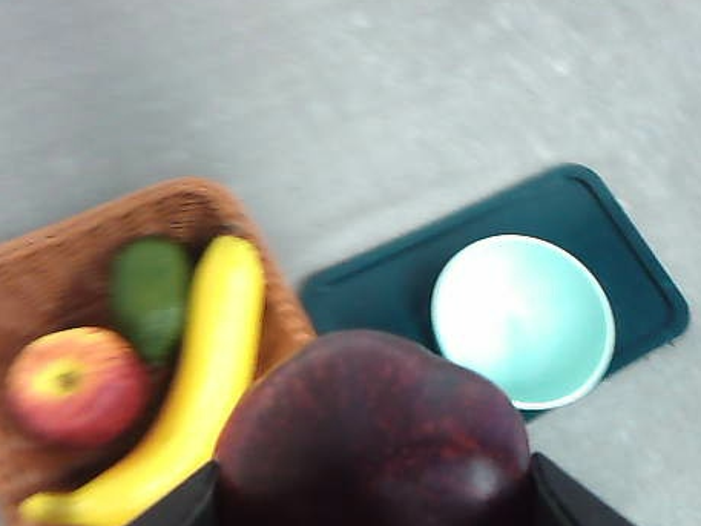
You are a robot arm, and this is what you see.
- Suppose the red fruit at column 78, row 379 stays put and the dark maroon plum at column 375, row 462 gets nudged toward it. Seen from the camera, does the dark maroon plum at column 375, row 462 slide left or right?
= left
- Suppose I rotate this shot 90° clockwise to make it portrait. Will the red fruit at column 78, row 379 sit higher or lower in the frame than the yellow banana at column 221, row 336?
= higher
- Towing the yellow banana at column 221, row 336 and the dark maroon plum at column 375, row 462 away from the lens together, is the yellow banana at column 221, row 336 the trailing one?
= no
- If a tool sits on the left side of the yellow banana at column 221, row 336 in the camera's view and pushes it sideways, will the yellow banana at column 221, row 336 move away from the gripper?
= no
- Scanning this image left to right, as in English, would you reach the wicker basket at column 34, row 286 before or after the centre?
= before
